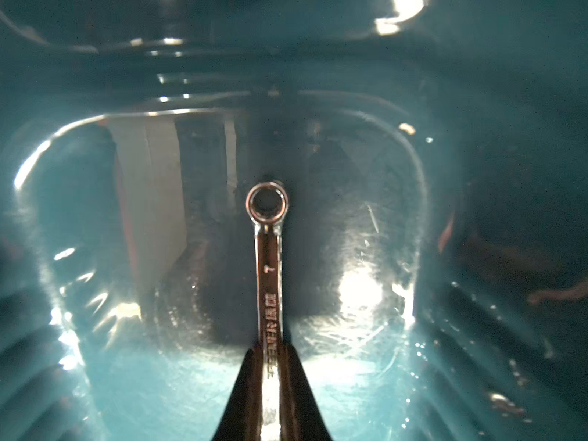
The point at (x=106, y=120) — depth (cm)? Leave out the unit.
6.4
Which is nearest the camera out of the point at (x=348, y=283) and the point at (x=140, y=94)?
point at (x=140, y=94)
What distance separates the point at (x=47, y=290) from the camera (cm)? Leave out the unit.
7.8
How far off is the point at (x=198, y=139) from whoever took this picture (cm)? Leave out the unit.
6.9
